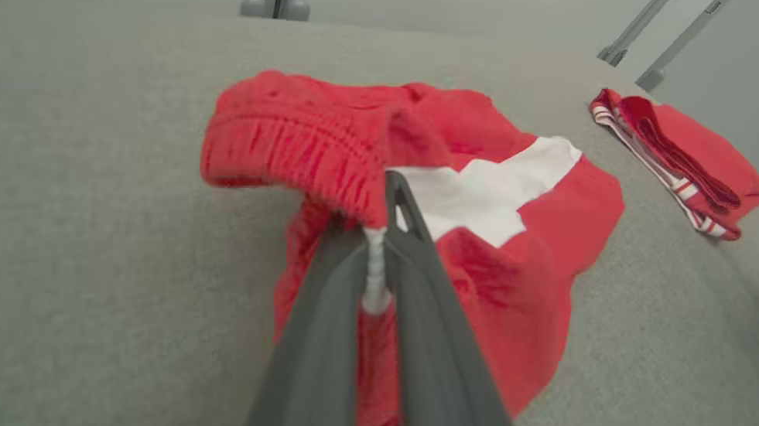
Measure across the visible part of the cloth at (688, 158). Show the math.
Physical size: about 15.4 cm
Opposite edges: (630, 96), (742, 217)
Size in pixels = sqrt((742 - 630)^2 + (217 - 96)^2) = 165 px
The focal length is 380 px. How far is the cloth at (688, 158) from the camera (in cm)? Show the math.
Depth = focal length * physical size / size in pixels = 380 * 15.4 / 165 = 35.5 cm
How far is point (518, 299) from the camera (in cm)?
17.3
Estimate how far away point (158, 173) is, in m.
0.191
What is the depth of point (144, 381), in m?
0.134
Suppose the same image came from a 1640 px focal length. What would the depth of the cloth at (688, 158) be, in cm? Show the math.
Depth = focal length * physical size / size in pixels = 1640 * 15.4 / 165 = 153.1 cm
